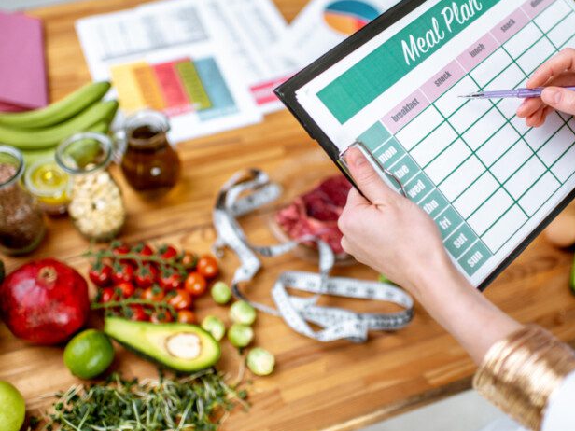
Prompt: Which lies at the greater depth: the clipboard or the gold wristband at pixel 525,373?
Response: The clipboard is the farther one.

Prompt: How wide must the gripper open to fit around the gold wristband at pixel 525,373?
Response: I'd say 6.2 cm.

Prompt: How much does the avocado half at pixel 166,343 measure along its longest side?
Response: Maybe 10.5 cm.

